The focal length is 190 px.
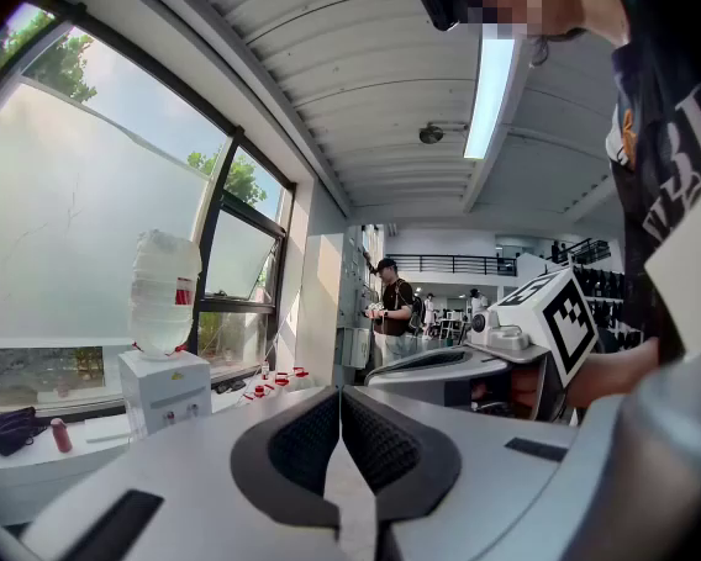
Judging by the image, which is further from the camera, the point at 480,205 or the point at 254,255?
the point at 480,205

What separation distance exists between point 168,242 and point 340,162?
227.0cm

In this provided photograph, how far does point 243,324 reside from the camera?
168.3cm

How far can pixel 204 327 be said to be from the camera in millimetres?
1253

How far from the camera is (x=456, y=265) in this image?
6.791 metres

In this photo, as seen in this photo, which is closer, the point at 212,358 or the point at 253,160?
the point at 212,358

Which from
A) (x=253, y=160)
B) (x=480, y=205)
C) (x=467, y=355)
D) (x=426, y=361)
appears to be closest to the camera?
(x=467, y=355)

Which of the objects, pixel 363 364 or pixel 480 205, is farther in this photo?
pixel 480 205

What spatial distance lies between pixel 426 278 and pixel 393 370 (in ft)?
24.837

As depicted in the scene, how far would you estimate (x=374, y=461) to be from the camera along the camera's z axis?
6.5 cm

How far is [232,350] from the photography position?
60.73 inches

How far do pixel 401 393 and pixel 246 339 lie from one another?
2021 millimetres

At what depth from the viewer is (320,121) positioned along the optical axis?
5.250 ft

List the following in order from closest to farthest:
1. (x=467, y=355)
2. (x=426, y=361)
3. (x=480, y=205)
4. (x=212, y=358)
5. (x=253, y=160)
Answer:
(x=467, y=355), (x=426, y=361), (x=212, y=358), (x=253, y=160), (x=480, y=205)

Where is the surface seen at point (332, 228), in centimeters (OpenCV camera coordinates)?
(-25.5, -76.1, 267.7)

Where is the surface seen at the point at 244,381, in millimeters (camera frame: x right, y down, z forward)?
(-933, 896, 1372)

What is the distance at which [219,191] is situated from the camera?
1.198 metres

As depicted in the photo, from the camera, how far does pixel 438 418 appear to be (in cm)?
6.3

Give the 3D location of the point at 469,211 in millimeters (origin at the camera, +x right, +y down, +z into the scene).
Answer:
(1870, -1101, 2621)

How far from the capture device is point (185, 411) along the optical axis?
0.472 meters

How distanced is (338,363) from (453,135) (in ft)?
8.688

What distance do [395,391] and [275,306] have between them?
6.508 ft

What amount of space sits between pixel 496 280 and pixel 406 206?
5.823 meters
